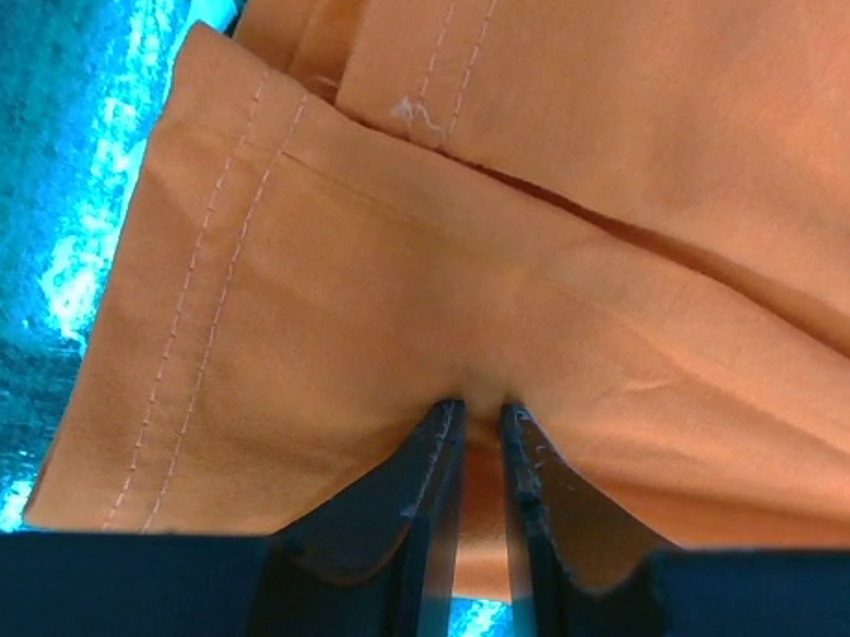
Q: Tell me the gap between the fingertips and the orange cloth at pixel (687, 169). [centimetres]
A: Around 6.5 centimetres, I'd say.
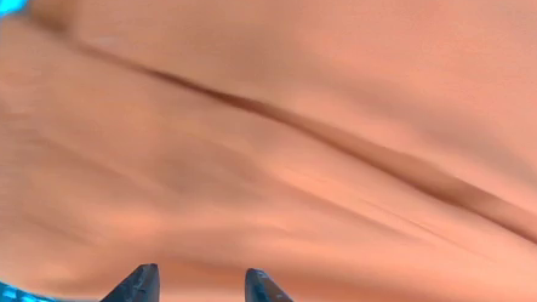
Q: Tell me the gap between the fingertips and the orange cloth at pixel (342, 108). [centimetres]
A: Around 7.9 centimetres, I'd say.
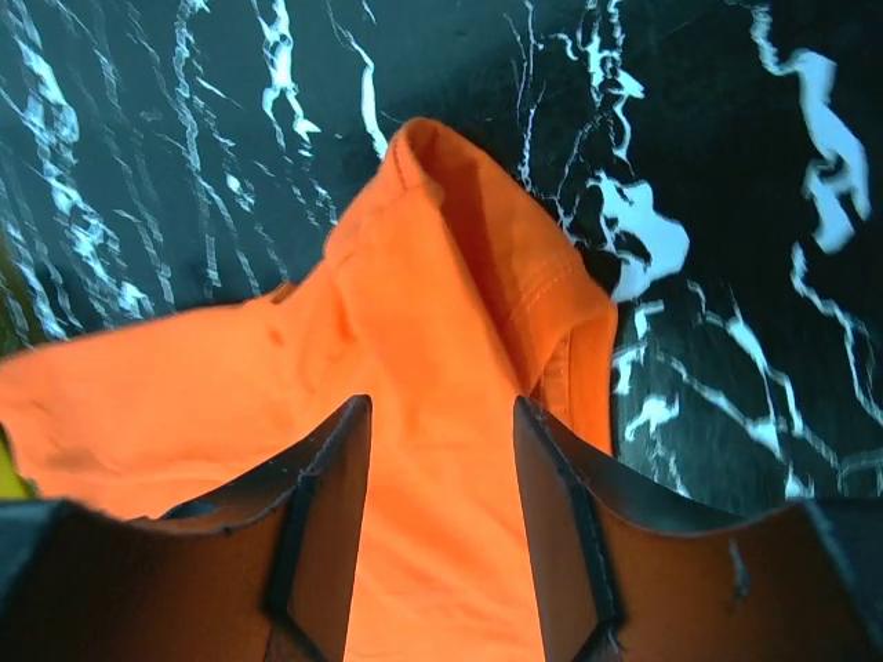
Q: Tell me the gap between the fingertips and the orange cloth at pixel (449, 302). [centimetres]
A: Around 4.7 centimetres, I'd say.
